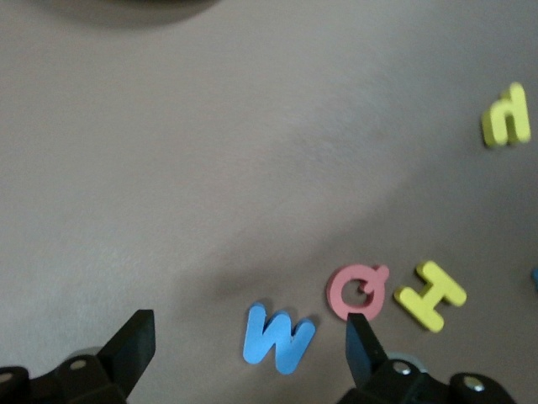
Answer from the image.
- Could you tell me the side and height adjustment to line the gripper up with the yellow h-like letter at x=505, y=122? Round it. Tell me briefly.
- 0.15 m right and 0.11 m up, then it's aligned.
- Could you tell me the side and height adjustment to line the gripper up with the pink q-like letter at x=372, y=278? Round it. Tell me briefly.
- 0.07 m right and 0.02 m up, then it's aligned.
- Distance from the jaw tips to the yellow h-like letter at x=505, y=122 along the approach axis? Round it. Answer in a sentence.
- The yellow h-like letter at x=505, y=122 is 0.04 m ahead.
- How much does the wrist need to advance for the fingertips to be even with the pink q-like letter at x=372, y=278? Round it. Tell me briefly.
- Looks like 0.02 m.
